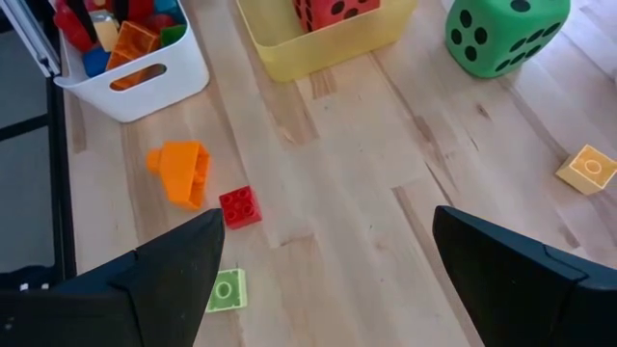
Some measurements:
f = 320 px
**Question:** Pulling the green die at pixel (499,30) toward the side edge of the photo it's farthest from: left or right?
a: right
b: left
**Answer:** b

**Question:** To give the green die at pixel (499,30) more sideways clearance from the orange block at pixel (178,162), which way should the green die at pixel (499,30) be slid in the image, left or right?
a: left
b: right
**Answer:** b

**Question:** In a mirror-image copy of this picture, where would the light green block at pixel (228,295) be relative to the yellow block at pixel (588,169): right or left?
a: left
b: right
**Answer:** b

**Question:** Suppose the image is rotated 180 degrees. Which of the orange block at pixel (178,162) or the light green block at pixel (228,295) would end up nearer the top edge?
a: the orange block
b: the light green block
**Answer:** b

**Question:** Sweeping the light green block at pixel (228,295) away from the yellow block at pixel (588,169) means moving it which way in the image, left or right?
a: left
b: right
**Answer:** a

